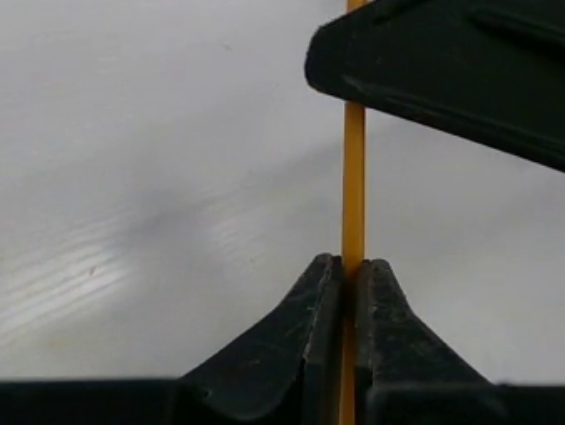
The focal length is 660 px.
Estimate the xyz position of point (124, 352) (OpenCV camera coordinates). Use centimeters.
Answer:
(-6.0, 5.4, 26.6)

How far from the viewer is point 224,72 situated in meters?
0.328

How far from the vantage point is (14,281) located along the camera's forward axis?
0.841ft

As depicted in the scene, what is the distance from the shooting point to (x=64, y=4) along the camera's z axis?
0.301 meters

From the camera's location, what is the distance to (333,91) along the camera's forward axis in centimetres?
13.2

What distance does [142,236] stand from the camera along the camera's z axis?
0.284m

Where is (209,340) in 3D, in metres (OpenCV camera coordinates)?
(-0.030, 0.054, 0.283)

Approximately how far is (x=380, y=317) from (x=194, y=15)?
26.1cm

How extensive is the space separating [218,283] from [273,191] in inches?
2.14

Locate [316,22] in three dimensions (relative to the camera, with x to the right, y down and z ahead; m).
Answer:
(0.020, -0.107, 0.366)

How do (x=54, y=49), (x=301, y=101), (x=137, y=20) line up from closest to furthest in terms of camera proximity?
(x=54, y=49)
(x=137, y=20)
(x=301, y=101)

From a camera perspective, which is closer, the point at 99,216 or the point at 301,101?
the point at 99,216

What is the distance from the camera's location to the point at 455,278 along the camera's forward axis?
356 mm

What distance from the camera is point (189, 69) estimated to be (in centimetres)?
32.0

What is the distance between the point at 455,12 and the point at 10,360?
201 millimetres

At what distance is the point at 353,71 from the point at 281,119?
0.206 m

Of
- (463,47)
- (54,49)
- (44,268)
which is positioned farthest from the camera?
(54,49)

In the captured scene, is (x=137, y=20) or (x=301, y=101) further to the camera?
(x=301, y=101)

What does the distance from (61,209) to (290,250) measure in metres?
0.101

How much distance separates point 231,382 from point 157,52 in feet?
0.848

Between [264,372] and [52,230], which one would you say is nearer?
[264,372]

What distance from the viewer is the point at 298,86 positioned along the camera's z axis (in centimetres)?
34.6

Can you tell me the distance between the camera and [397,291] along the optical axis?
11.7 cm
